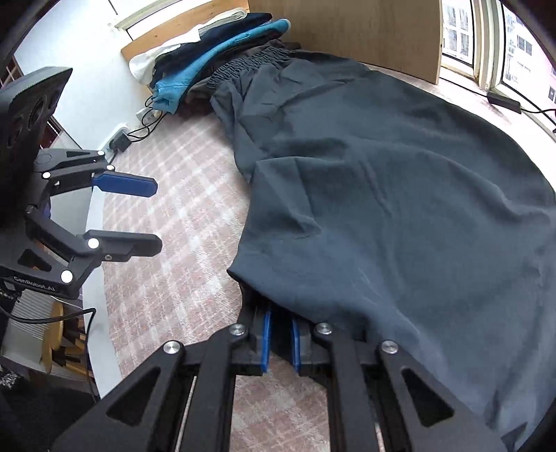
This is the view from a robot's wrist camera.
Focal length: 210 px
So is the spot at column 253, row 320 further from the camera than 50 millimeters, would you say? Yes.
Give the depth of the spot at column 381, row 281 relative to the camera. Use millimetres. 118 millimeters.
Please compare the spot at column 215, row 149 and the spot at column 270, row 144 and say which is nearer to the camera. I'd say the spot at column 270, row 144.
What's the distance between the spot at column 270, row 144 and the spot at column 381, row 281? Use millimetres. Somewhere around 162 millimeters.
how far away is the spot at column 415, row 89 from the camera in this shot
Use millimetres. Depth: 185 millimeters.
